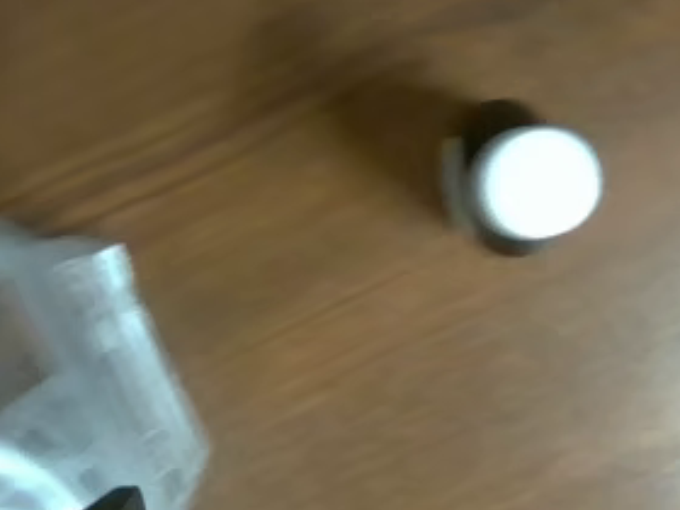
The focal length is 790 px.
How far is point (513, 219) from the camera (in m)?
0.213
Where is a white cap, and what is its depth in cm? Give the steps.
Pixel: (535, 185)
Edge pixels: (535, 127), (535, 239)
Size in the image = 239 − 127 = 112 px
Real size ≈ 3.0 cm
Depth = focal length × real size / size in the image = 790 × 3.0 / 112 = 21.2 cm
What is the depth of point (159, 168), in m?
0.321
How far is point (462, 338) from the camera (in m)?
0.329
